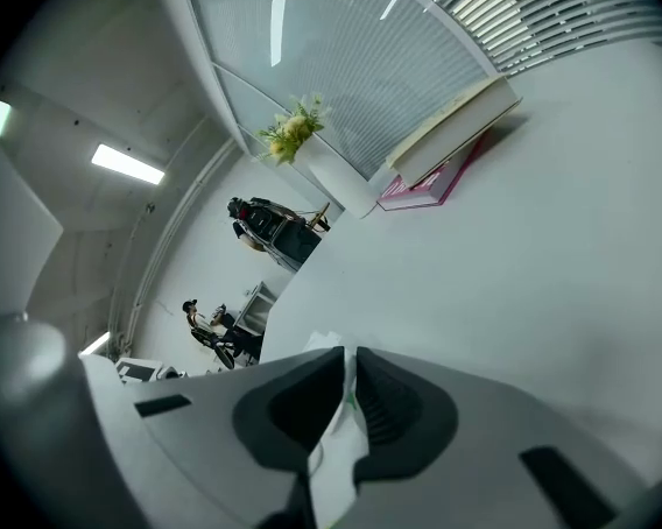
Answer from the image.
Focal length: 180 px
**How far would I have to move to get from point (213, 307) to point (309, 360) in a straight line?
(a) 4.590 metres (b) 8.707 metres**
a

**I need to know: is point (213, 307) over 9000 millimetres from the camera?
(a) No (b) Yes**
a

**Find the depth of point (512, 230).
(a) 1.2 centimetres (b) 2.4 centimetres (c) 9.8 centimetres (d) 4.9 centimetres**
c

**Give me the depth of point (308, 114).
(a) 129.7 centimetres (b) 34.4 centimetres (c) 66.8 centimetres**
b

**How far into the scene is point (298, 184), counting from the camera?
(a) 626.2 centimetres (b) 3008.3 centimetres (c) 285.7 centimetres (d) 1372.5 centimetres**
c

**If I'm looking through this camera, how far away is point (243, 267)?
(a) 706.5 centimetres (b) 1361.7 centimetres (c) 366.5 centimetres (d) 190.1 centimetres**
c

